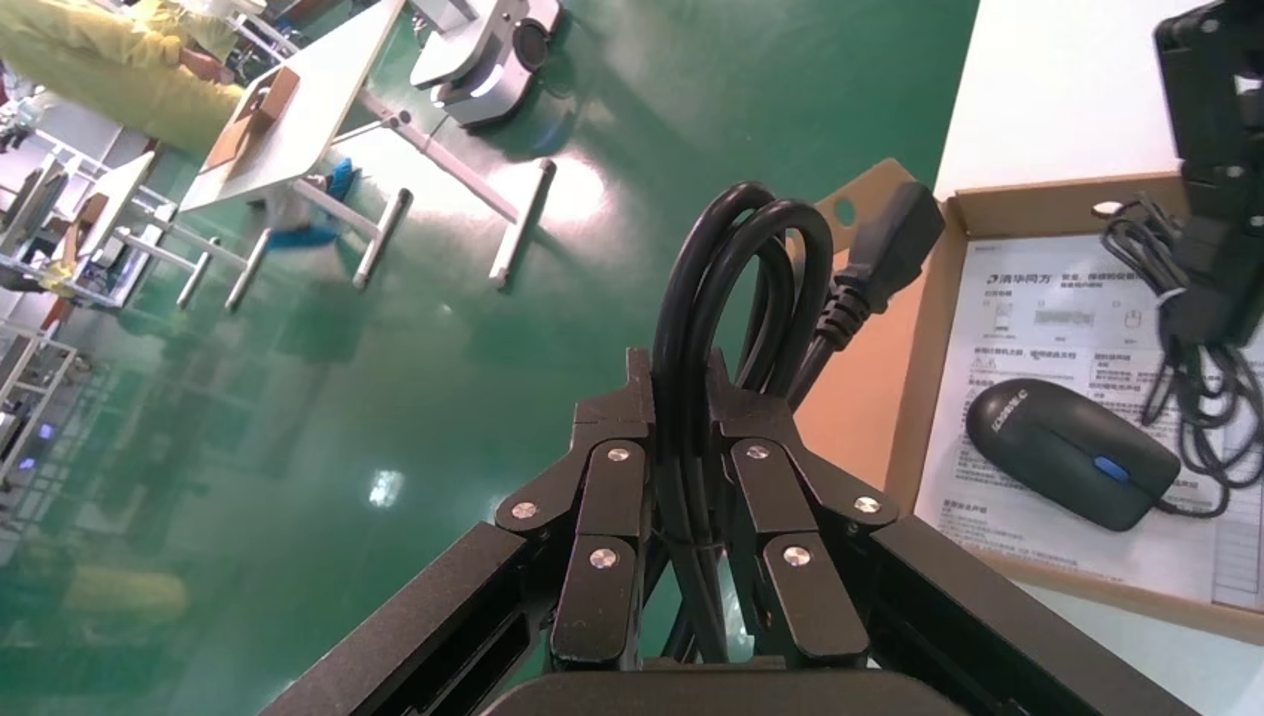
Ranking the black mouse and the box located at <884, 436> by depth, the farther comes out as the box.
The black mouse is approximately 2.3 inches in width.
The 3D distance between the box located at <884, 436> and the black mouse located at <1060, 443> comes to 3.9 inches.
